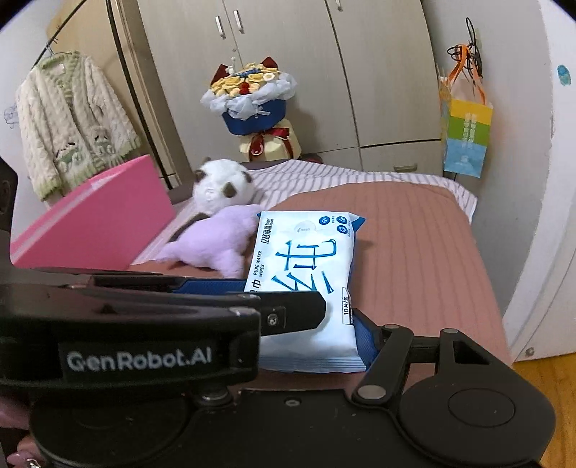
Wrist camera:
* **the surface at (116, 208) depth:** 29.0 centimeters.
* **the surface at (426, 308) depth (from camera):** 16.9 centimeters.
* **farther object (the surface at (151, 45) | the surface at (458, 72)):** The surface at (151, 45).
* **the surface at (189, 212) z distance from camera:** 39.6 centimeters.
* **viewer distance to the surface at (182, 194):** 48.0 centimeters.
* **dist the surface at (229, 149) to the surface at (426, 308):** 102.2 centimeters.
